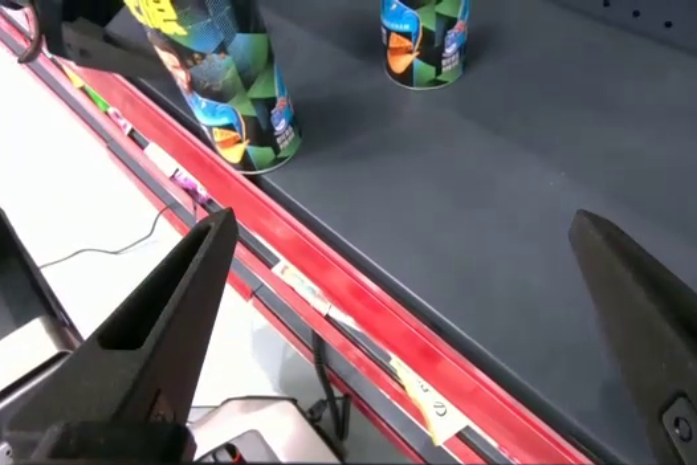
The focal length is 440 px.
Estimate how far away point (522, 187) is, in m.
0.278
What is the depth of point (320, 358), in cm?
107.8
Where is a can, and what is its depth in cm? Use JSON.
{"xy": [208, 37], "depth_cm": 21.2}
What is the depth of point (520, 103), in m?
0.316
